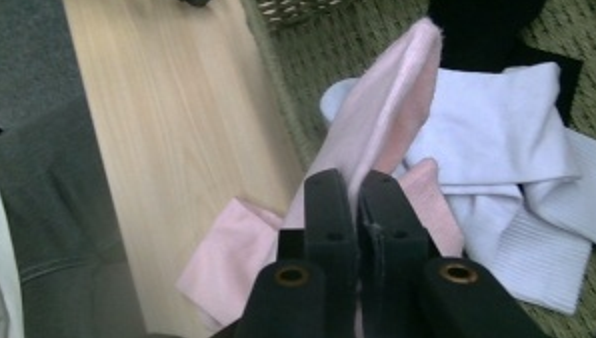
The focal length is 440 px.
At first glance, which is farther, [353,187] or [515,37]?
[515,37]

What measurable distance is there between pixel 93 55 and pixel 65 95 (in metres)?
0.917

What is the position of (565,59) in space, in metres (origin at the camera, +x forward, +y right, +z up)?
(0.306, 0.191, 0.079)

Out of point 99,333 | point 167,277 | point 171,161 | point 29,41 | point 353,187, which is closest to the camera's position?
point 353,187

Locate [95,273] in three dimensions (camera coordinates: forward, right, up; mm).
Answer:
(461, -214, -110)

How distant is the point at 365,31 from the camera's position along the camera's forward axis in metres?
0.351

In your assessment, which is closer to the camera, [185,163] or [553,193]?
[553,193]

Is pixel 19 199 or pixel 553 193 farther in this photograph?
pixel 19 199

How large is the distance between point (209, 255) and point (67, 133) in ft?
0.828

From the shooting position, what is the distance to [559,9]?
1.077 feet

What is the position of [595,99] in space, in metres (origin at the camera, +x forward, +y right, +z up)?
(0.308, 0.215, 0.051)

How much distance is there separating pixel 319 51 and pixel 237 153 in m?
0.105

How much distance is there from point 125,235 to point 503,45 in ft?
1.049

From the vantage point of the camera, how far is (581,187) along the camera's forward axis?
28.2 cm

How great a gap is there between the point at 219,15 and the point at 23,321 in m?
0.341

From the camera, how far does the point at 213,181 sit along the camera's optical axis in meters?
0.349

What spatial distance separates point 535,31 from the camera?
0.328 m

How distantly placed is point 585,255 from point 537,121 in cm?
9.3

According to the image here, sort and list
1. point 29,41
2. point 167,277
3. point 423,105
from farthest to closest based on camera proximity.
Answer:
point 29,41 → point 167,277 → point 423,105

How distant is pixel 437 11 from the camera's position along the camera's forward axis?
338mm

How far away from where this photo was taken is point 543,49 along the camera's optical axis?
1.061 ft

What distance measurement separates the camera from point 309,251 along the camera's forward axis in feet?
0.257

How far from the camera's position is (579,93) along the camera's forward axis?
0.312 m
